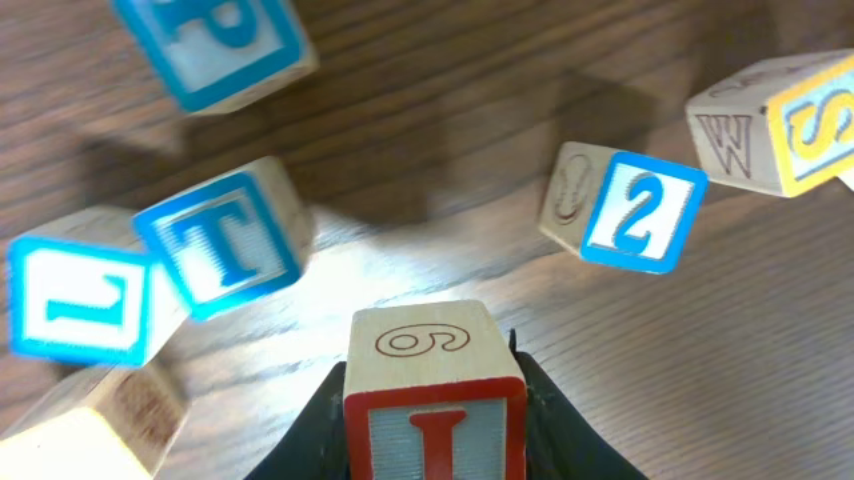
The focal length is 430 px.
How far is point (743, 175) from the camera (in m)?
0.13
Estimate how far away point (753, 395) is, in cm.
17.9
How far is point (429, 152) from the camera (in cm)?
13.2
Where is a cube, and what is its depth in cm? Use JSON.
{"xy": [434, 380], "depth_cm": 7.1}
